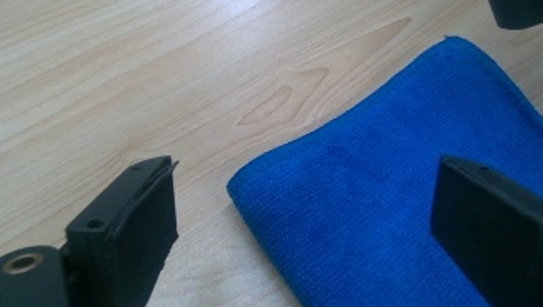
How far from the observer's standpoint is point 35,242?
0.150m

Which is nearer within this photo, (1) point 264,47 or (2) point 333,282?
(2) point 333,282

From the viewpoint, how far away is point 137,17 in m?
0.220

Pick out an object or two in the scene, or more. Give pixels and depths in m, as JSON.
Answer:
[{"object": "towel", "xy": [375, 201], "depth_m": 0.162}]

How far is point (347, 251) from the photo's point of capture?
0.147 m

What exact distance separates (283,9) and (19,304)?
0.216m

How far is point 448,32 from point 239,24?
0.427 feet

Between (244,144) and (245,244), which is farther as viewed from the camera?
(244,144)

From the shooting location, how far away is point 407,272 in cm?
14.9

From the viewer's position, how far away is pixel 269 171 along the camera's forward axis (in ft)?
0.487

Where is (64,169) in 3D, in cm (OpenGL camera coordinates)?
(-9.8, -0.7, -16.7)

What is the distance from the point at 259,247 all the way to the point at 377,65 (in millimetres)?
125

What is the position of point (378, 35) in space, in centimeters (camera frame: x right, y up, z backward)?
(6.5, 7.2, -22.1)

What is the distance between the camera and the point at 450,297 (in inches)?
5.69

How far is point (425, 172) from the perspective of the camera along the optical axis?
6.76 inches

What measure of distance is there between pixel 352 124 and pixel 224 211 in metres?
0.072

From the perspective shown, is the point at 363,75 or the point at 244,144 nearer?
the point at 244,144

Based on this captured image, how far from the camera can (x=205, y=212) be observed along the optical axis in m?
0.160
